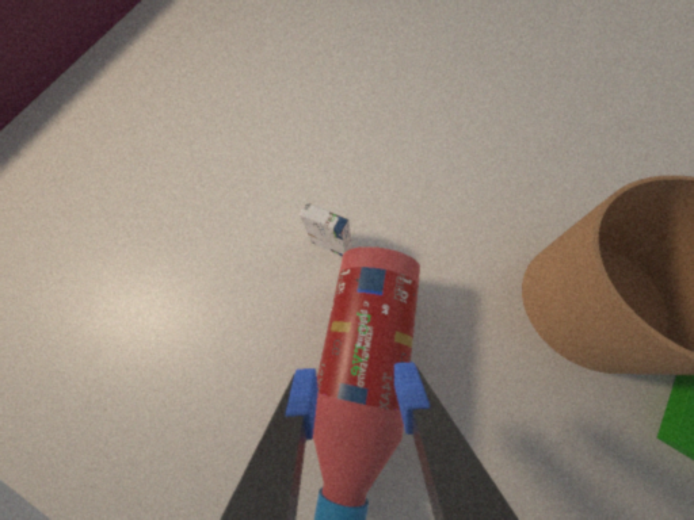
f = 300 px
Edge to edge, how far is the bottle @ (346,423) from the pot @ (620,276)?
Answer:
8.5 centimeters.
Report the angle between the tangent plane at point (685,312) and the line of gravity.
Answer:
2°.
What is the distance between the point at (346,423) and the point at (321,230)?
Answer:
13.4 centimeters.
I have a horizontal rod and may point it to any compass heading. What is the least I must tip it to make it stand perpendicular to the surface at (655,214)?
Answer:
1°.
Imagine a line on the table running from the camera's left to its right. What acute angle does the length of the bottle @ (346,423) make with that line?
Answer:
79°.
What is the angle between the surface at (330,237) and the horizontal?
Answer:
90°.
